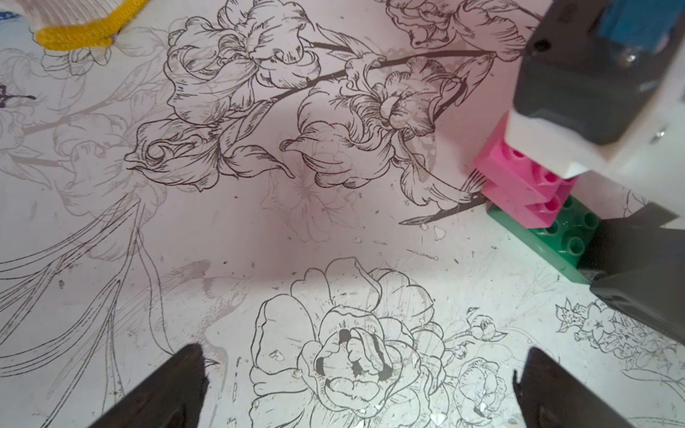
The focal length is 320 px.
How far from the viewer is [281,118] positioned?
190 mm

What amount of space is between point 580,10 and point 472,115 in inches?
4.18

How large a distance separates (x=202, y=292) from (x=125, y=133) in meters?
0.095

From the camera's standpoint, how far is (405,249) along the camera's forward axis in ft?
0.608

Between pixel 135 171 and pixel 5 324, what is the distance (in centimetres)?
9.4

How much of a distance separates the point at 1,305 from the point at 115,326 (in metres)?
0.058

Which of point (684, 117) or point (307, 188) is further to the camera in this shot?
point (307, 188)

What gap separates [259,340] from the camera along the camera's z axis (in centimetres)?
18.1

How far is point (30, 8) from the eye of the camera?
0.548ft

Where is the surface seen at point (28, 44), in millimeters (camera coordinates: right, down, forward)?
(-182, -93, 192)

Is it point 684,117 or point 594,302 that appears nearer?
point 684,117

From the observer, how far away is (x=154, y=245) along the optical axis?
18.4 cm

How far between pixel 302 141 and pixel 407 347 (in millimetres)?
124

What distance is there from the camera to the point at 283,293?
0.183 meters

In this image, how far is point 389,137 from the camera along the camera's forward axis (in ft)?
0.622

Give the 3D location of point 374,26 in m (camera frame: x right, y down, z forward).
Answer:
(0.021, -0.112, 0.195)

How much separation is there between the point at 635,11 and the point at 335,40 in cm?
15.7

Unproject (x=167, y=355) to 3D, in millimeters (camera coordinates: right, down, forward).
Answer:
(-90, 68, 181)

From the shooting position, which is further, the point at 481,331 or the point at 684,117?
the point at 481,331

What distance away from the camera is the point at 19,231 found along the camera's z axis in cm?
18.4

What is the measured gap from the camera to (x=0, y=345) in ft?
0.591
